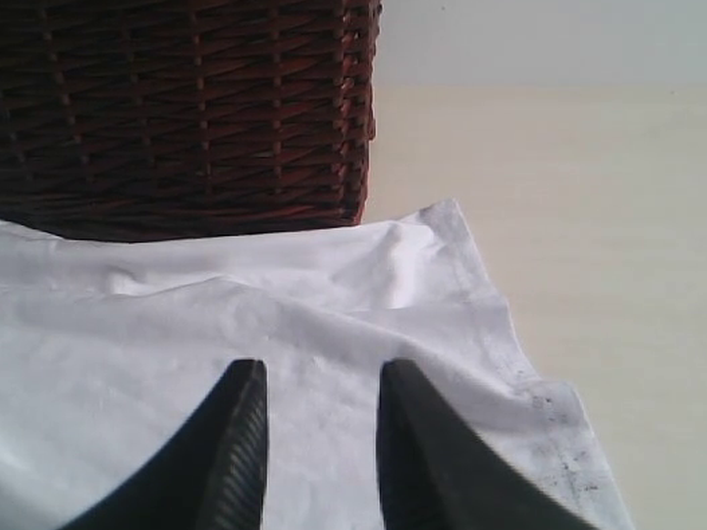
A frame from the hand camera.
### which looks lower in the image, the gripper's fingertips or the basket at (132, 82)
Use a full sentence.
The gripper's fingertips are lower in the image.

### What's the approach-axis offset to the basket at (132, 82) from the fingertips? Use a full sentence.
Along the gripper's pointing direction, the basket at (132, 82) lies ahead of the fingertips by 28.9 cm.

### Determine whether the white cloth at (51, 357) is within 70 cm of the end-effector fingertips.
Yes.

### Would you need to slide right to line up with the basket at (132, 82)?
No.

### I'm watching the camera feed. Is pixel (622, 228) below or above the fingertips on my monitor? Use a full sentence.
In the picture, pixel (622, 228) is above the fingertips.

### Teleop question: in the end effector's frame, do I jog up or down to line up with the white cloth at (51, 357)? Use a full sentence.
In the end effector's frame, pointing straight at the white cloth at (51, 357) requires the gripper to move down.

